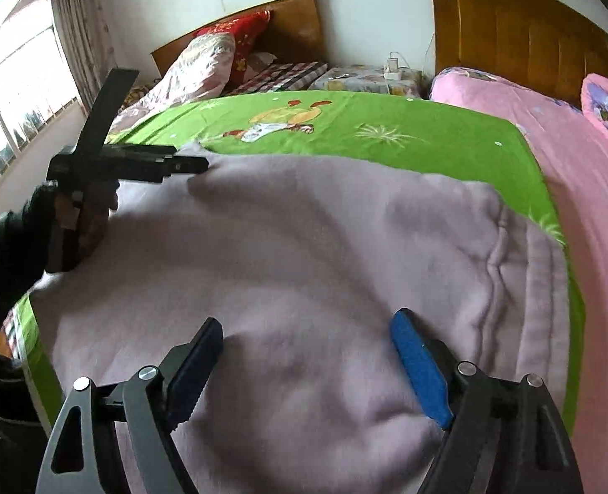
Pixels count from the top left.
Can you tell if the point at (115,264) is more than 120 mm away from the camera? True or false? true
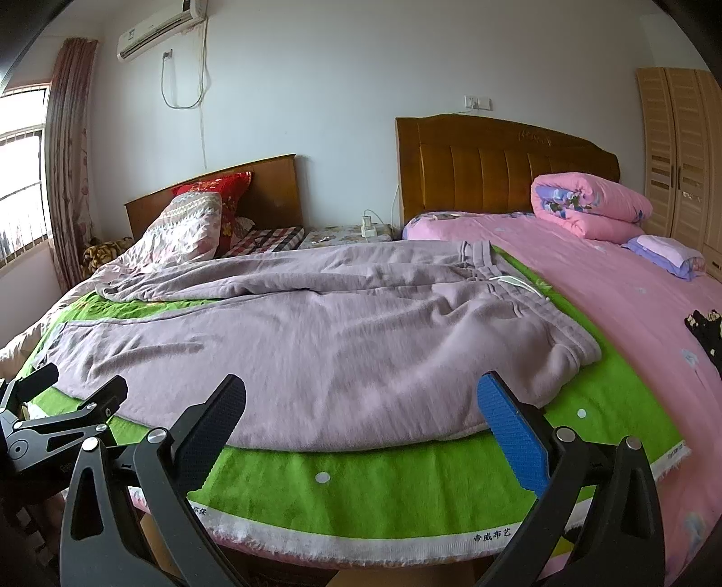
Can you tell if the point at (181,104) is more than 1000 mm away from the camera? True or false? true
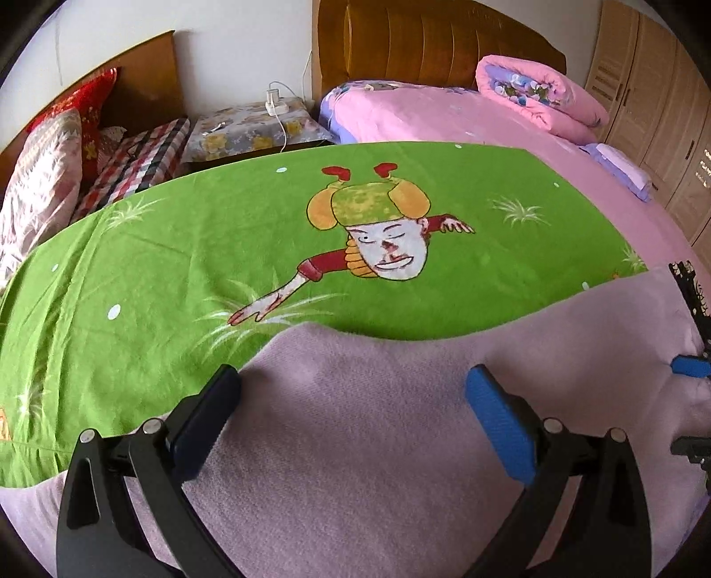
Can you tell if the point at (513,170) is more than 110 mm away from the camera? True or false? true
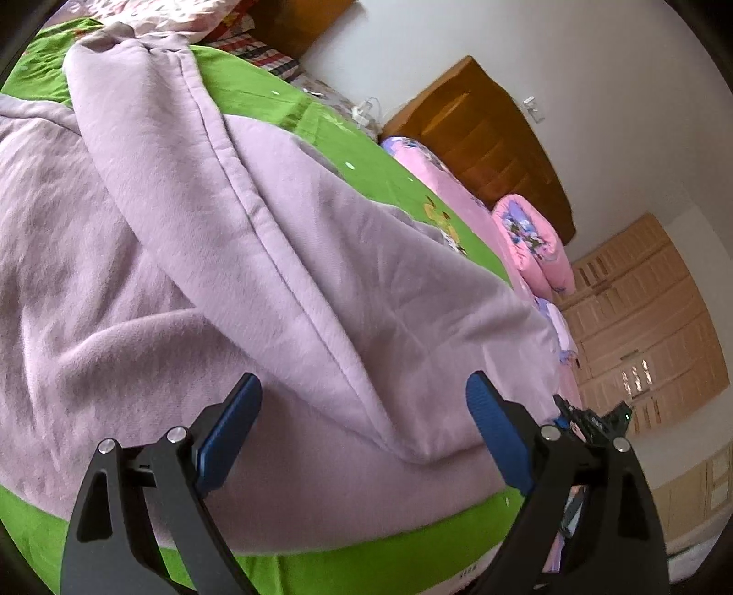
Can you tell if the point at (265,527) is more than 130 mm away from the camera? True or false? false
